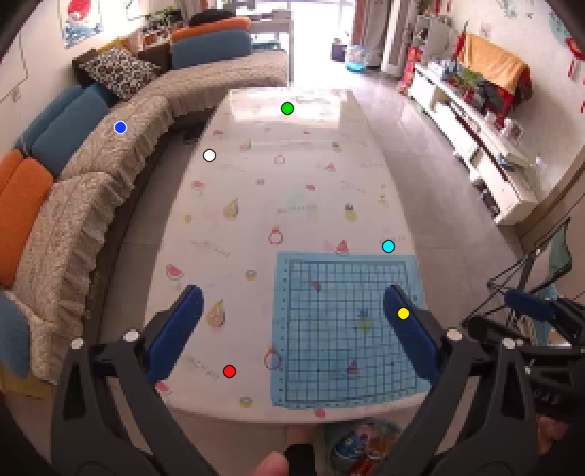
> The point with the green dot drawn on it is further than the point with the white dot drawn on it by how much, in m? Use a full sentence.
The point with the green dot drawn on it is more remote from the camera than the point with the white dot drawn on it by 0.179 m.
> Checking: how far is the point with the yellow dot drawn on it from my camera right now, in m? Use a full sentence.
From the lens, the point with the yellow dot drawn on it is about 0.086 m away.
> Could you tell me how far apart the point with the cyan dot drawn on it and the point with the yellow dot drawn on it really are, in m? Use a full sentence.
The real-world distance between the point with the cyan dot drawn on it and the point with the yellow dot drawn on it is approximately 0.500 m.
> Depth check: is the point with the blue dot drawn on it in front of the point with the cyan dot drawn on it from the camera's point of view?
no
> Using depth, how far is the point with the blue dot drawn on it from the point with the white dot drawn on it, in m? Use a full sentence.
Measured point to point, the point with the blue dot drawn on it and the point with the white dot drawn on it are 0.842 m apart.
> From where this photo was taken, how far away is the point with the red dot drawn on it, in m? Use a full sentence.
Along the camera's viewing axis, the point with the red dot drawn on it is 0.383 m out.
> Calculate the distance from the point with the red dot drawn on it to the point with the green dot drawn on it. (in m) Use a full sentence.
The estimated distance from the point with the green dot drawn on it to the point with the red dot drawn on it is 0.983 m.
